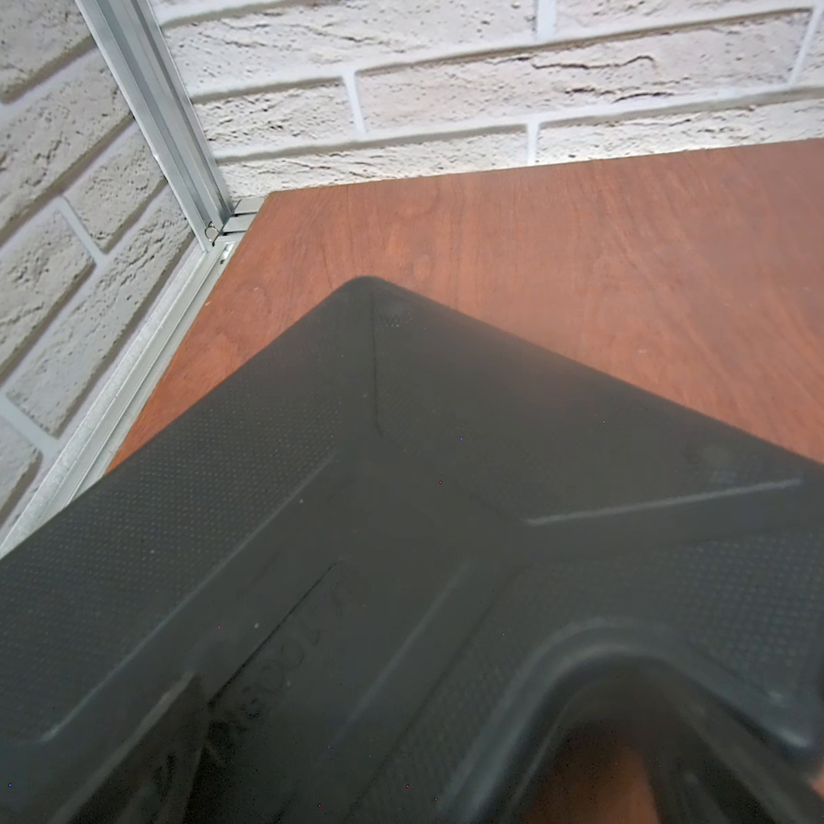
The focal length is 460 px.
Looking through the wrist camera, the vertical separation between the gripper's forward line and the black case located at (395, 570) is 0.8 centimetres up.
Centering the tool tip on the black case calls for a sideways translation of 0.7 centimetres left.
Counting only the direction the gripper points, the black case is ahead of the jaw tips by 2.2 centimetres.
